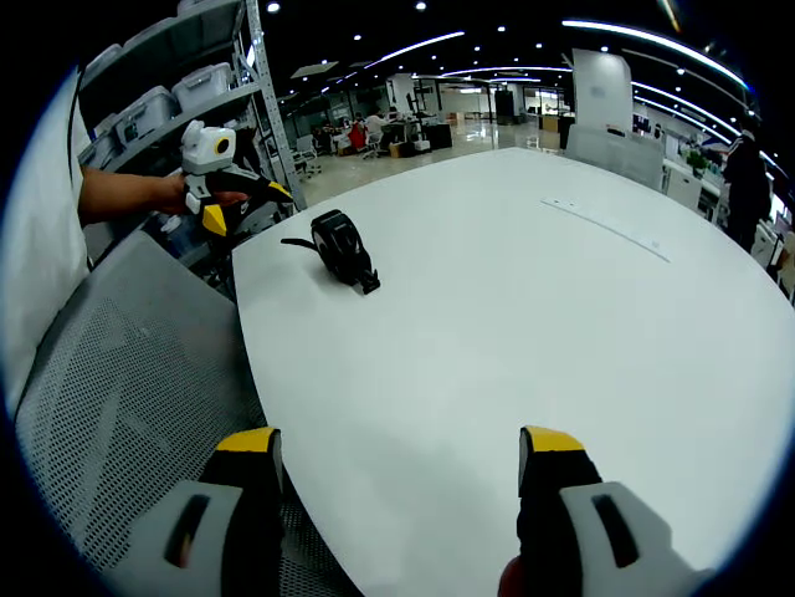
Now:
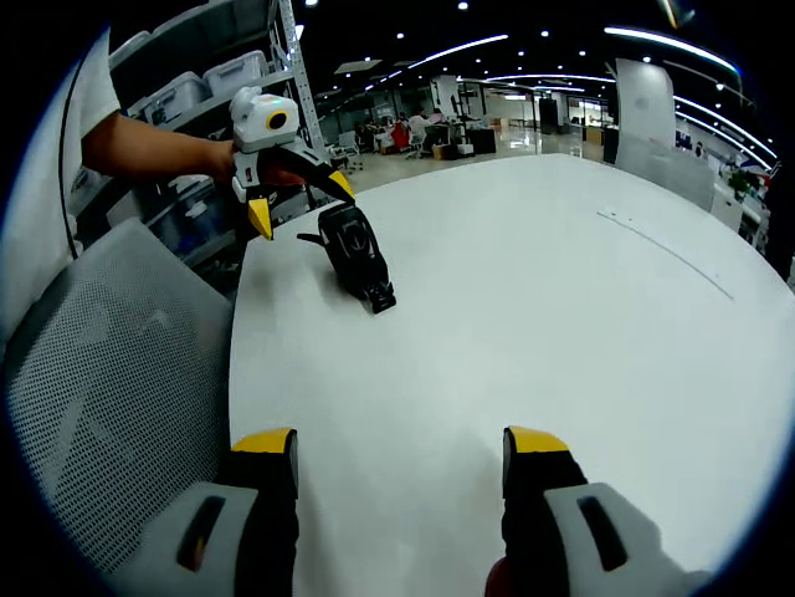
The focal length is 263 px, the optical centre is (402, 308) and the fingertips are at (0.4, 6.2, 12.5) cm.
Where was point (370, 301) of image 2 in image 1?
[360, 284]
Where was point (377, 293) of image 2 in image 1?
[365, 278]
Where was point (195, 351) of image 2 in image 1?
[213, 347]
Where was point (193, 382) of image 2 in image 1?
[217, 374]
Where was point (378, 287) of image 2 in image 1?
[364, 275]
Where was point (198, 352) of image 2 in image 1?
[215, 348]
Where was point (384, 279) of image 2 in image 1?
[368, 267]
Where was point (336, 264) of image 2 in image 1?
[327, 261]
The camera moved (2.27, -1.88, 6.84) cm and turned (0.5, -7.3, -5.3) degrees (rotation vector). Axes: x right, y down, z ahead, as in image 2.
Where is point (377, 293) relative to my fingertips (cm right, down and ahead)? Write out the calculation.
Same point in image 1: (365, 278)
Lens distortion: small
Without the rotation = (365, 278) rotated by (-0.5, 7.3, 5.3) degrees = (402, 279)
Parallax in x = 402 - 377 = 25 px
Pixels from centre = 402 - 402 = 0 px
Depth = (focal length · move right - pixels from centre · move ahead) / parallax = (263 · 2.27 - 0 · 6.84) / 25 = (597.01 - 0) / 25 = 597.01 / 25 = 23.9 cm
Right of the camera = (x - centre x) · depth / focal length = (377 - 402) · 23.9 / 263 = -2.3 cm
Down from the camera = (y - centre y) · depth / focal length = (293 - 308) · 23.9 / 263 = -1.4 cm
Offset = (right, down, depth) - fingertips = (-2.3, -1.4, 23.9) - (0.4, 6.2, 12.5) = (-2.7, -7.6, 11.4) cm
Between the fingers? no
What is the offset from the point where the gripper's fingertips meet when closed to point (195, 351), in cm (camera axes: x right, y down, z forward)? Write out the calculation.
Same point in image 1: (213, 347)
Lens distortion: too large to triangulate
Depth by eye ≈ 21.4 cm
Right of the camera ≈ -22.0 cm
Down from the camera ≈ 4.6 cm
Offset = (right, down, depth) - fingertips = (-22.0, 4.6, 21.4) - (0.4, 6.2, 12.5) = (-22.4, -1.6, 8.9) cm
Between the fingers? no
